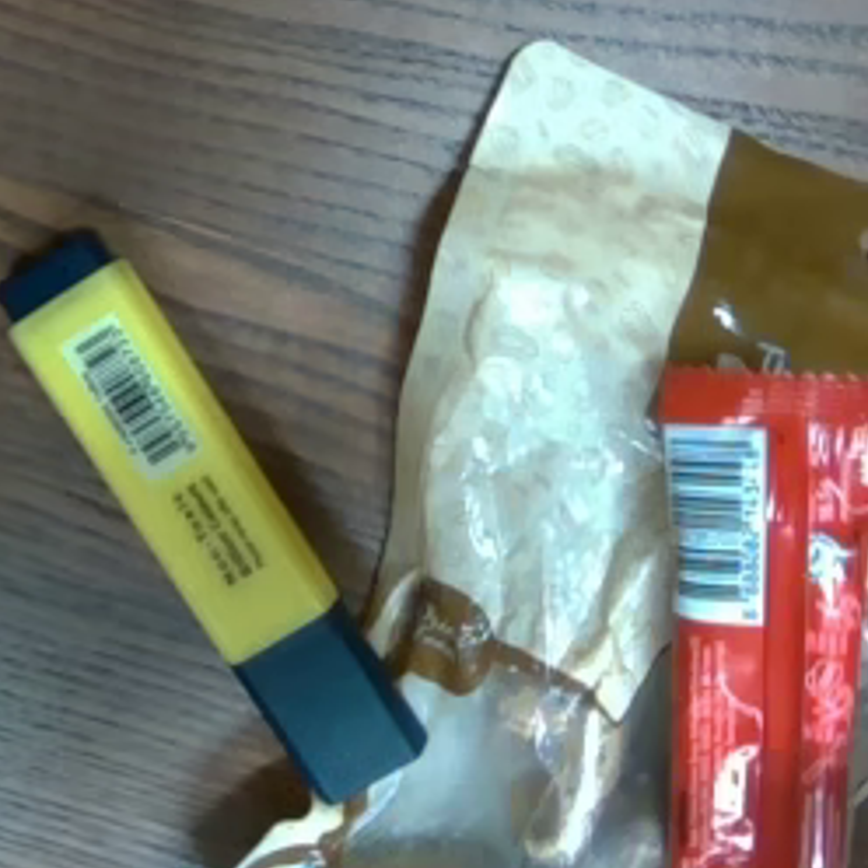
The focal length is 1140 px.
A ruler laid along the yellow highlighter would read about 12 cm.
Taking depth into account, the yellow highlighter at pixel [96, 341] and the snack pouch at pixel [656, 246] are 10 cm apart.
